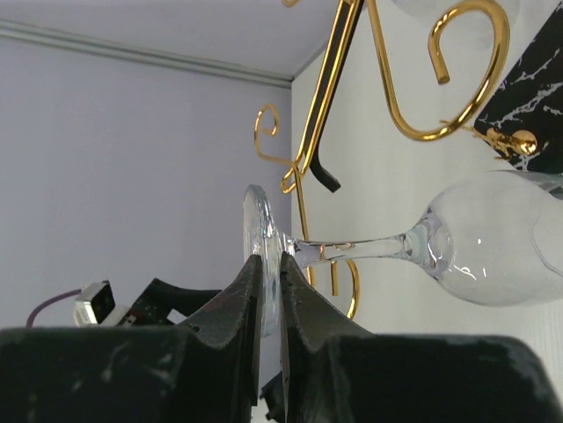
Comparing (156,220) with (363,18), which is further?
(156,220)

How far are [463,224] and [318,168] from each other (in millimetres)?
140

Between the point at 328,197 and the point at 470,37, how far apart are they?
0.40 meters

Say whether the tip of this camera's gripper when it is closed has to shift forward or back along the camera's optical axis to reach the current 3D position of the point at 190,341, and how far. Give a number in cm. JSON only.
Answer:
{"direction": "back", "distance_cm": 11.5}

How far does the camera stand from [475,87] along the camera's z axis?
423mm

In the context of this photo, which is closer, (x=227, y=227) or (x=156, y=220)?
(x=156, y=220)

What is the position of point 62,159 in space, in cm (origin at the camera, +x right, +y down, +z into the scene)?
(-51.0, -12.8, 79.4)

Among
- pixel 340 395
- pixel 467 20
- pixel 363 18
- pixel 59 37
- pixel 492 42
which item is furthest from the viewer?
pixel 59 37

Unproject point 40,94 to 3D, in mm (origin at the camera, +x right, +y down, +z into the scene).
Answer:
(-555, -275, 784)

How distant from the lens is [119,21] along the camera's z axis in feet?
2.48

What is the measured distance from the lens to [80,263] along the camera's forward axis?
795 mm

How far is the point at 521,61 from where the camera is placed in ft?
1.16

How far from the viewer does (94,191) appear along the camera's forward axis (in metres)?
0.81

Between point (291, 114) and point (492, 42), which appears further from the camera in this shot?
point (291, 114)

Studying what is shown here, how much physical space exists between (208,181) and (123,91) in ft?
1.00

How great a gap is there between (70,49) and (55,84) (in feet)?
0.30

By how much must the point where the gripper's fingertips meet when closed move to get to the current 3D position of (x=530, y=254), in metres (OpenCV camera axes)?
(0.118, -0.002, 0.007)

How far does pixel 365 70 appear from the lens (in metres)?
0.64

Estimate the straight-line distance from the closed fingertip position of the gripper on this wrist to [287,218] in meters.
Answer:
0.84

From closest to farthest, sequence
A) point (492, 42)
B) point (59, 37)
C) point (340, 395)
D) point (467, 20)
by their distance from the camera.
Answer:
1. point (340, 395)
2. point (492, 42)
3. point (467, 20)
4. point (59, 37)

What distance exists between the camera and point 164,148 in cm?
88.1

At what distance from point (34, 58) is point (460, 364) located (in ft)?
3.36

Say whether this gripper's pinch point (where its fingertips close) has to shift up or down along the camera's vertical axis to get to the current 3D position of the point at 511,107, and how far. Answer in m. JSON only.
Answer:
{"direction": "up", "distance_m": 0.134}

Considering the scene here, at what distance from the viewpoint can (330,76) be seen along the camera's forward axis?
0.23 m

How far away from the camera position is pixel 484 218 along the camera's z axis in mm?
164

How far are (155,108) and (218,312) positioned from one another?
35.43 inches

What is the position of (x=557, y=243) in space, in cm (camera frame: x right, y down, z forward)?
(12.6, 1.3, 15.6)
